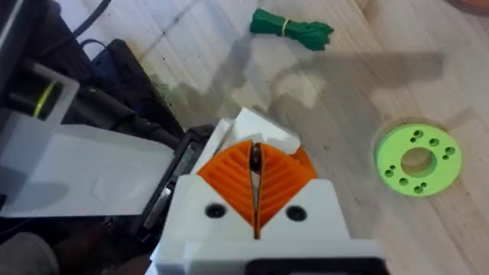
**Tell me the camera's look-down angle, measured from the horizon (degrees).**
68

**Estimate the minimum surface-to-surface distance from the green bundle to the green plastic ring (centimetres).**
12.7

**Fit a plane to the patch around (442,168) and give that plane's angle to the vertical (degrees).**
84

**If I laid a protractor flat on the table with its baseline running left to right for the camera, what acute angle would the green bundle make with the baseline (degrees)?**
16

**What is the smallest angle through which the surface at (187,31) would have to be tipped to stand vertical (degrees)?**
90

